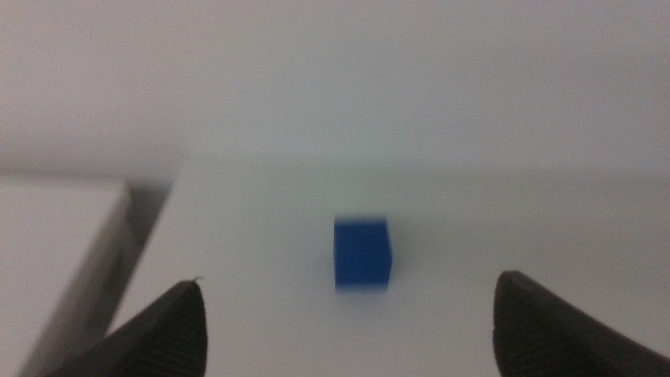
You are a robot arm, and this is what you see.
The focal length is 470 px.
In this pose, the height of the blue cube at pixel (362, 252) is 5.3 cm.
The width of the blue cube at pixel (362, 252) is 5.0 cm.
